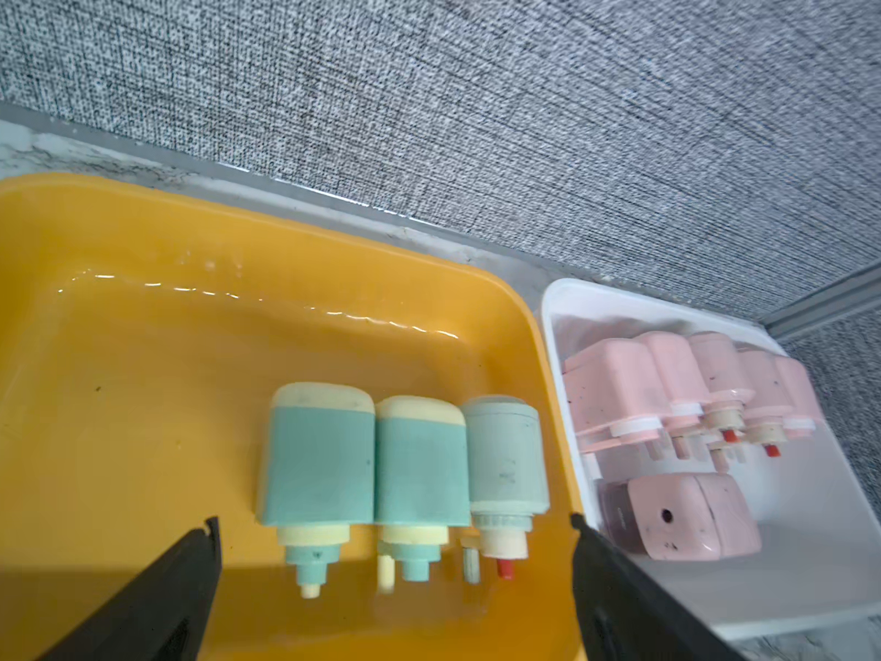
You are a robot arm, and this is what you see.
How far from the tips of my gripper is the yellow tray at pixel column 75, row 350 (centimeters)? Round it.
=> Roughly 24 cm.
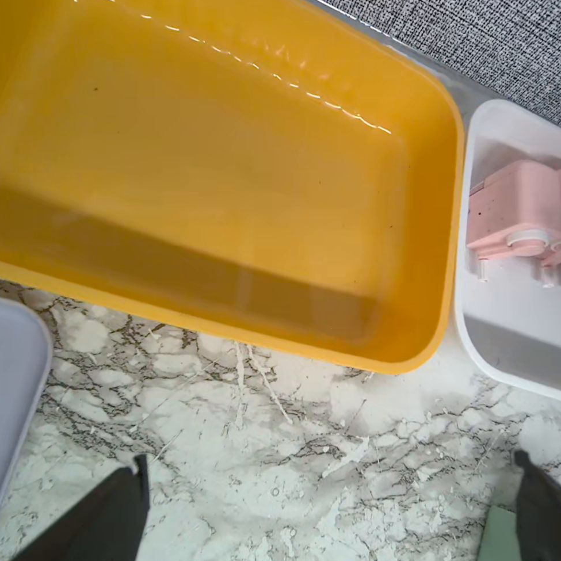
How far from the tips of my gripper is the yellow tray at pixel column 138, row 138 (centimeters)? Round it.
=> Roughly 28 cm.
